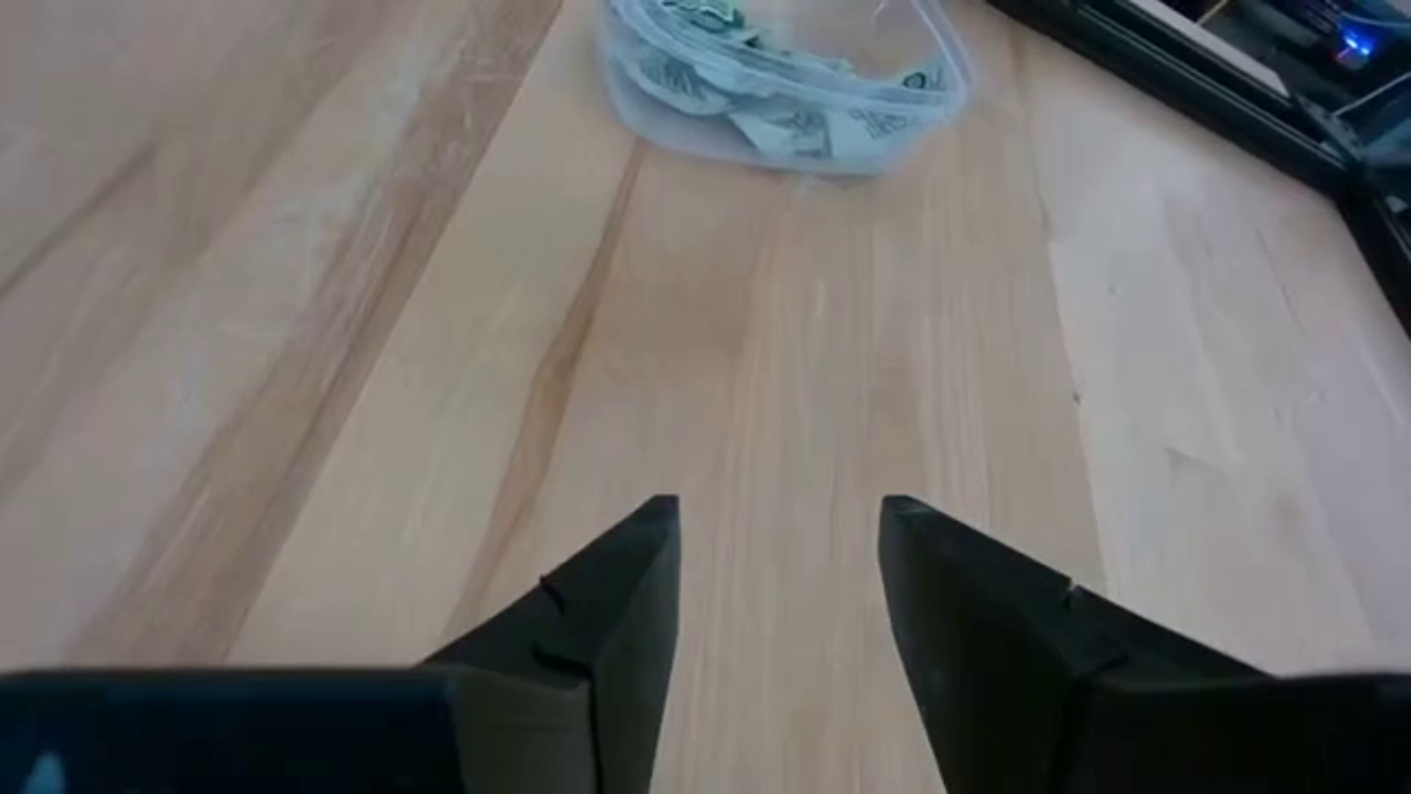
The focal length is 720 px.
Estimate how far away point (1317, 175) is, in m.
0.51
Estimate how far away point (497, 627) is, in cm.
6.6
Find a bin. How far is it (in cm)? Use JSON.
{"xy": [770, 80], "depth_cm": 24.7}
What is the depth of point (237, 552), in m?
0.14
